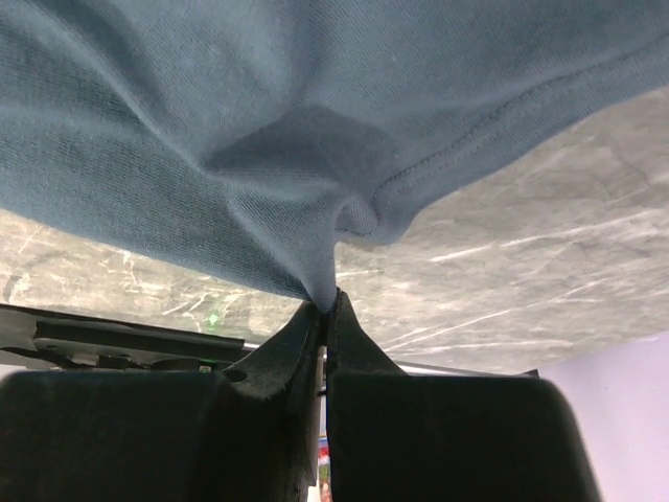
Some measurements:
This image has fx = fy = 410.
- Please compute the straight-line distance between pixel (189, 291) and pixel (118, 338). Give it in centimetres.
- About 8.9 cm.
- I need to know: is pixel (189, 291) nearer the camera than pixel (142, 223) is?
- nope
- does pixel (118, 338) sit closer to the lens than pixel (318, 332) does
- nope
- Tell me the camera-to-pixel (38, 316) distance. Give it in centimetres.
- 23.0 cm or so.
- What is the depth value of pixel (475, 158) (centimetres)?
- 11.8 cm, roughly.
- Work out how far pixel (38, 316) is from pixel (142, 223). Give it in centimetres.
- Close to 15.1 cm.
